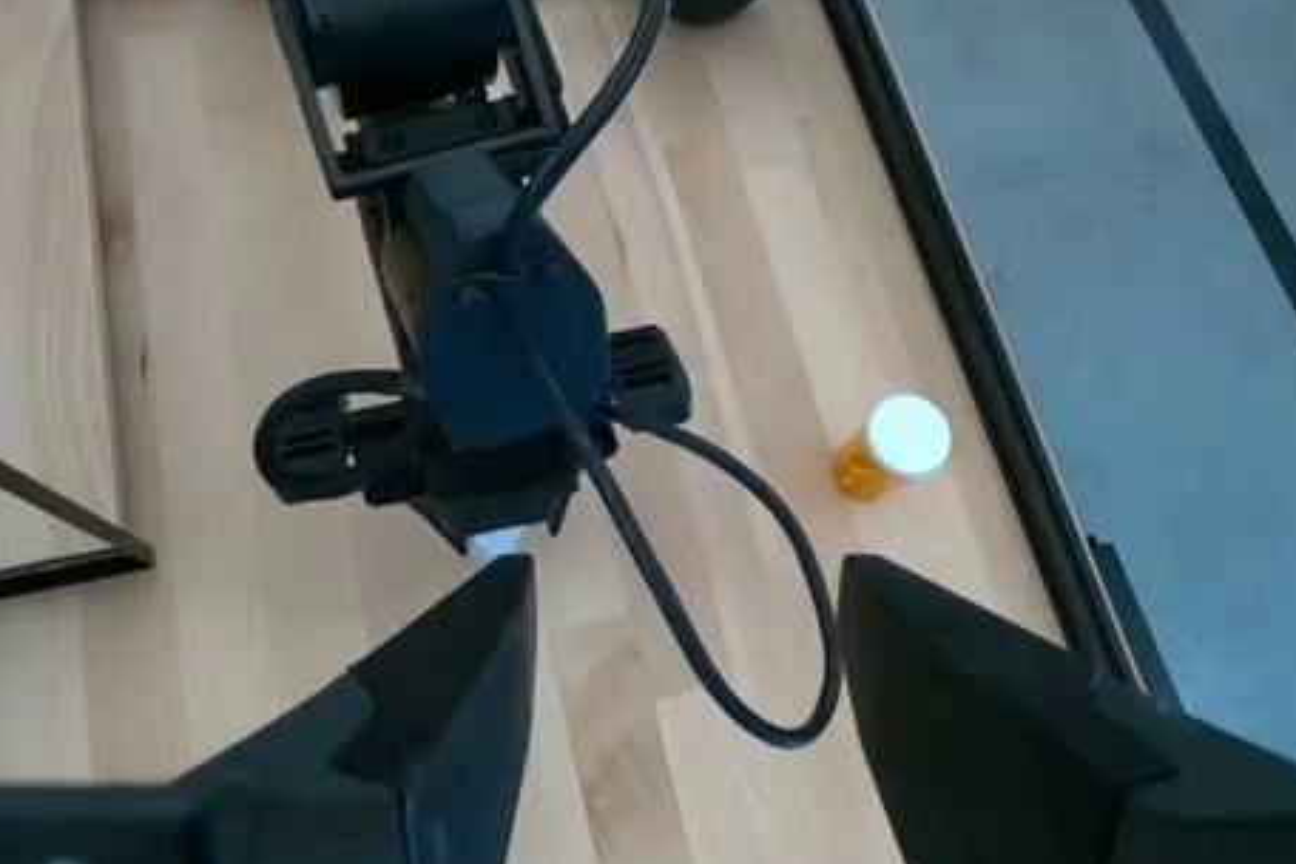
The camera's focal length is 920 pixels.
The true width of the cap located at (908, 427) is 4.5 cm.
